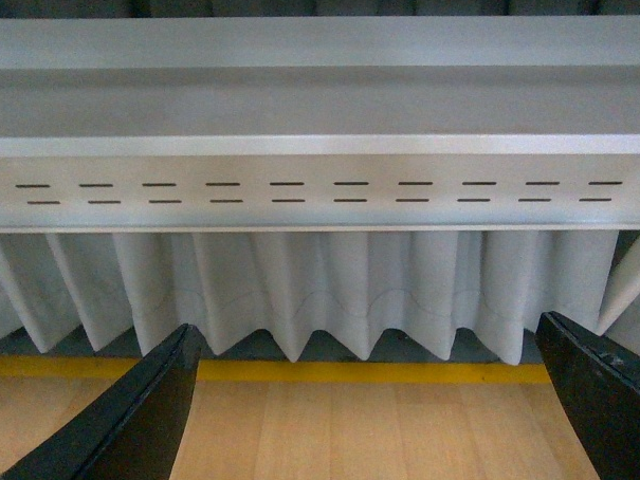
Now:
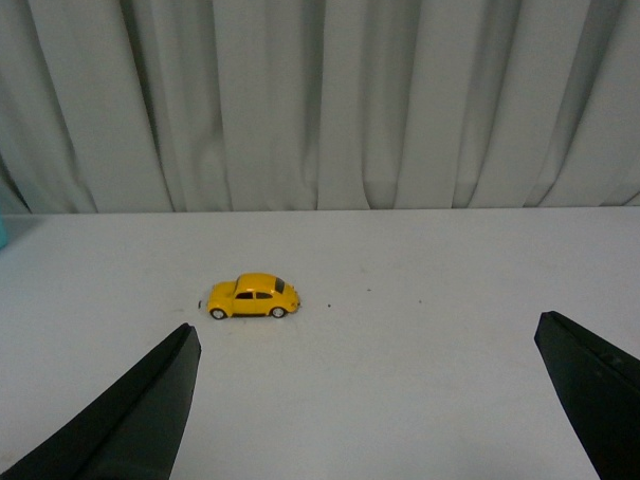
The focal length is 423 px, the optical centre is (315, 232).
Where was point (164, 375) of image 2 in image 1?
on the gripper
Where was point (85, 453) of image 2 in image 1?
on the gripper
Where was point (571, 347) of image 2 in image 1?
on the gripper
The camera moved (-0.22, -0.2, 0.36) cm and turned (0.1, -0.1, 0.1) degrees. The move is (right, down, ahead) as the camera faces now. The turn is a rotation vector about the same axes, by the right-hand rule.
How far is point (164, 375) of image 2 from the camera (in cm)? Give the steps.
In image 1: it moves with the camera, so can't triangulate
Estimated depth ≈ 8.4 cm
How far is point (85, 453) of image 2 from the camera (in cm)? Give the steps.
In image 1: it moves with the camera, so can't triangulate
Estimated depth ≈ 6.6 cm
